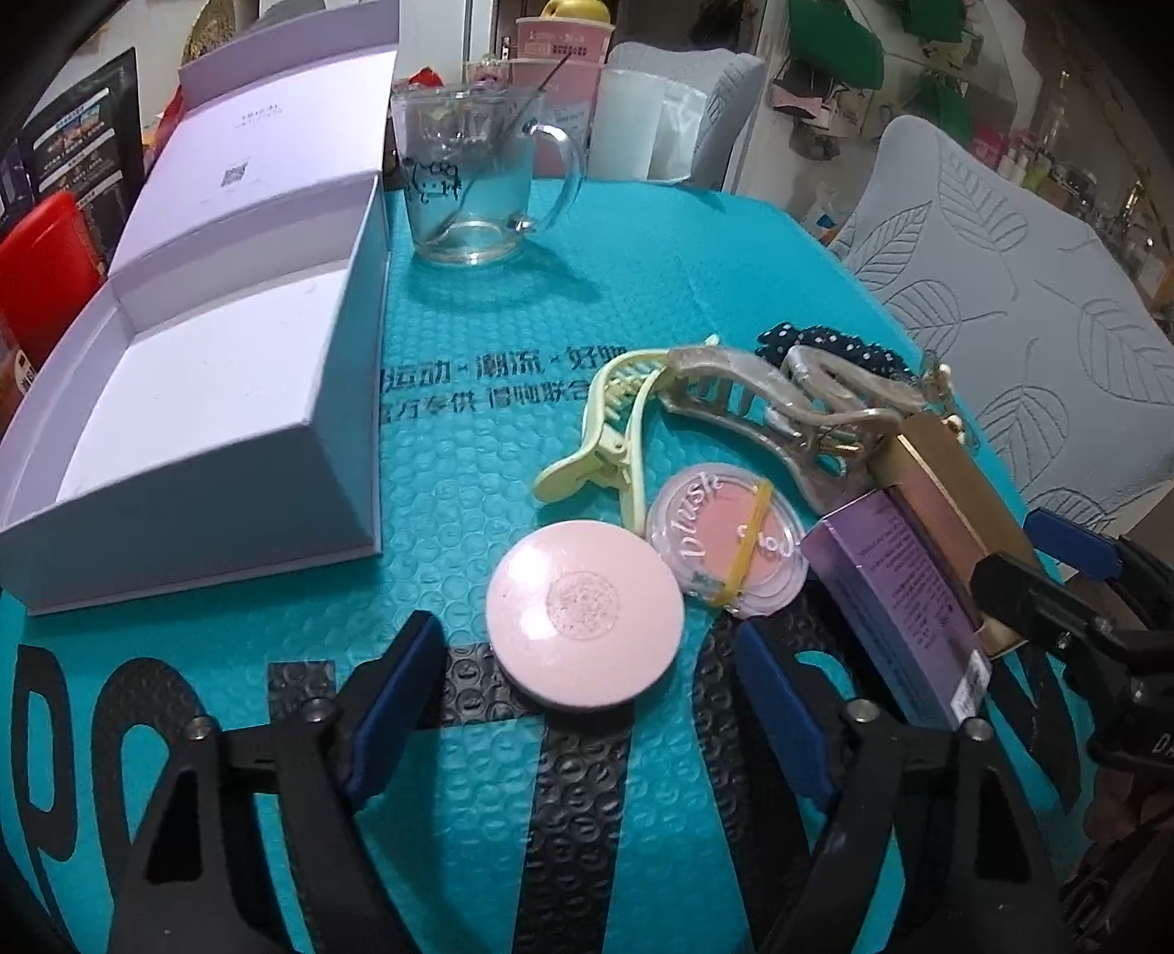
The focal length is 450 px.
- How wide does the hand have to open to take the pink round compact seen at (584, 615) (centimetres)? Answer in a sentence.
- For the pink round compact seen at (584, 615), the width is 4.8 cm.
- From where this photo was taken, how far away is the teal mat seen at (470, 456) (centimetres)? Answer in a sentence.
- Looking through the camera, the teal mat seen at (470, 456) is about 15.4 cm away.
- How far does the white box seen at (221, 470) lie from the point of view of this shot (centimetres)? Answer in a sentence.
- The white box seen at (221, 470) appears at a camera distance of 8.2 cm.
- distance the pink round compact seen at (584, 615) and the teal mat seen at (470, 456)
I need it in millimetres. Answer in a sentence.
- The actual distance between the pink round compact seen at (584, 615) and the teal mat seen at (470, 456) is close to 75 mm.
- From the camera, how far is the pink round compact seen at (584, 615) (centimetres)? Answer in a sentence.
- The distance from the camera to the pink round compact seen at (584, 615) is 10.6 cm.
